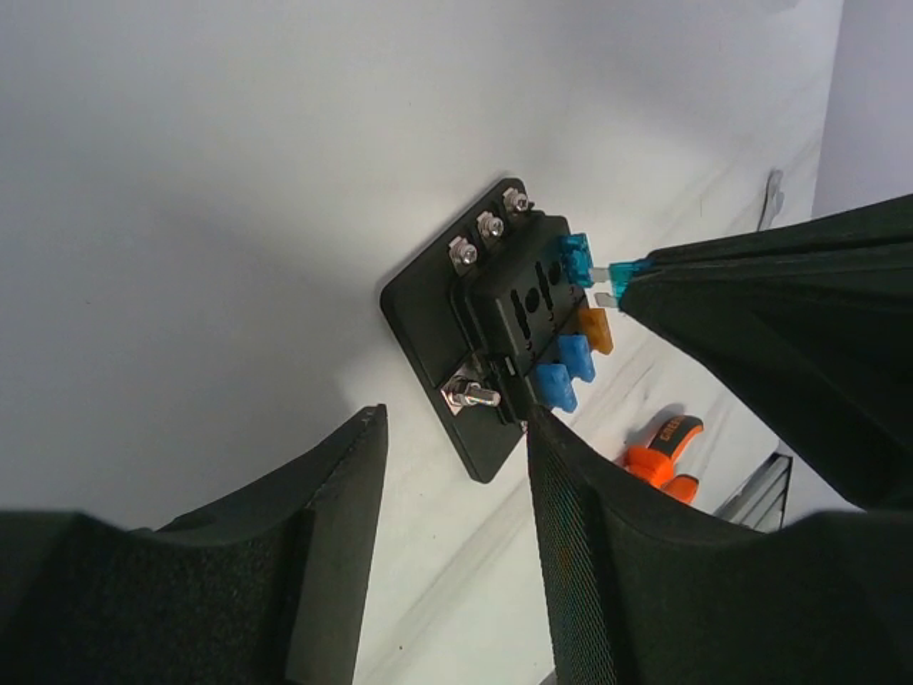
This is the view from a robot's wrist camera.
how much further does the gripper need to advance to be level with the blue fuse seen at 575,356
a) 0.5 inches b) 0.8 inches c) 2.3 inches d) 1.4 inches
d
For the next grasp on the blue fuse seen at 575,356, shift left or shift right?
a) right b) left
a
